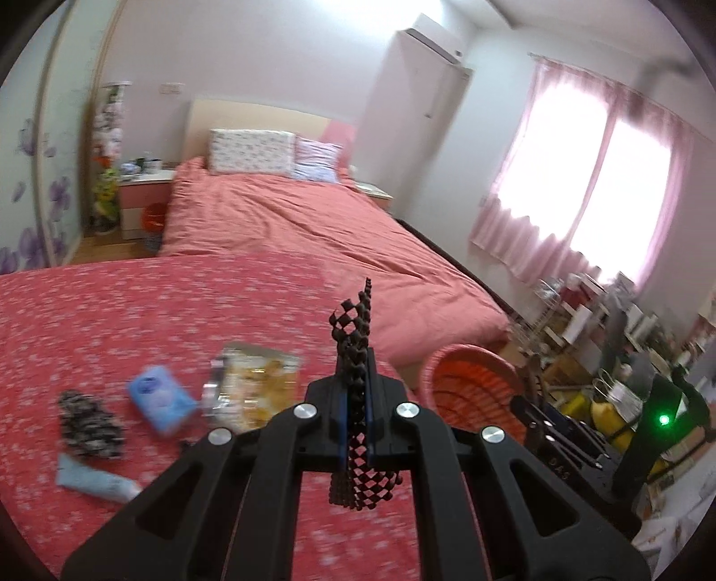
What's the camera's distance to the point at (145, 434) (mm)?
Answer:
I'd estimate 184 millimeters.
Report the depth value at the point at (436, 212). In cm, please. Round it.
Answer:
Close to 291 centimeters.
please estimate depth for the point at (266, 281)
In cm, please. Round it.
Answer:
It's roughly 45 centimeters from the lens.
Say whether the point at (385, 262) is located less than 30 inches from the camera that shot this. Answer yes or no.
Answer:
no
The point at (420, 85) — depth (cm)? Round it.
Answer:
Looks like 223 centimeters.
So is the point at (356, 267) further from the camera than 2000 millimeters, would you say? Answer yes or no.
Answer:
no
